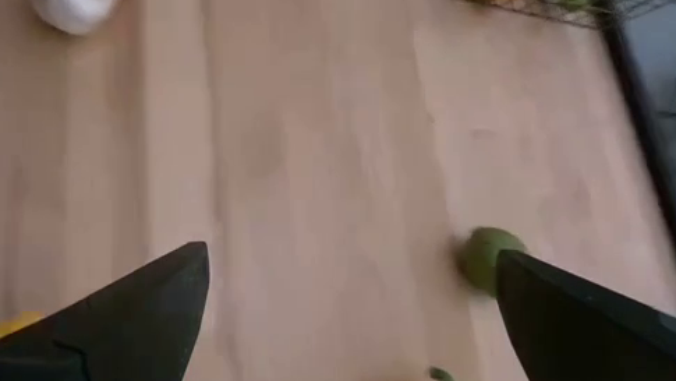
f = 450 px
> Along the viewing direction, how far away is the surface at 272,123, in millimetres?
328mm
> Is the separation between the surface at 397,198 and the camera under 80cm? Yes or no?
Yes
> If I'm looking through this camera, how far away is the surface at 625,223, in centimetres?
48.6cm
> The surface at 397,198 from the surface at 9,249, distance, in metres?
0.259m
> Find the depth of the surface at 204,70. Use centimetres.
31.5cm
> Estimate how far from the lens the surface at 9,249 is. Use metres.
0.233m
